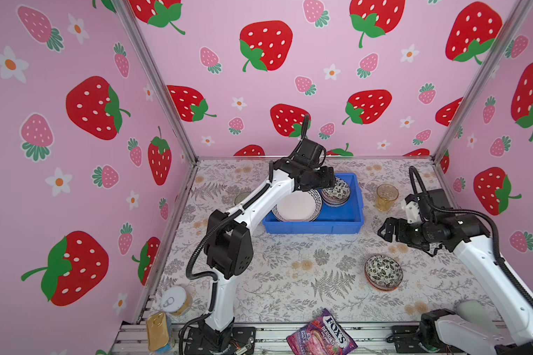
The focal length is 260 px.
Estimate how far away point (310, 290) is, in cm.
85.5
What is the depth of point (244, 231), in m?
0.503
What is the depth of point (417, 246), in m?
0.693
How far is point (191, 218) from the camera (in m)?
1.030
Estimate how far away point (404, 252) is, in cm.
93.8
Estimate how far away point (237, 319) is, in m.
0.801
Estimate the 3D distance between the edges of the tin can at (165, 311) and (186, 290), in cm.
7.7
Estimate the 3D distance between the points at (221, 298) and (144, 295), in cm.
48.4
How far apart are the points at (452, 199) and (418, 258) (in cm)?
39.1
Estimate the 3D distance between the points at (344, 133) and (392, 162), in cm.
27.9
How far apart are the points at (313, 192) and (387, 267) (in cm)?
39.3
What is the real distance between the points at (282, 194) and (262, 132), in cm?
62.6
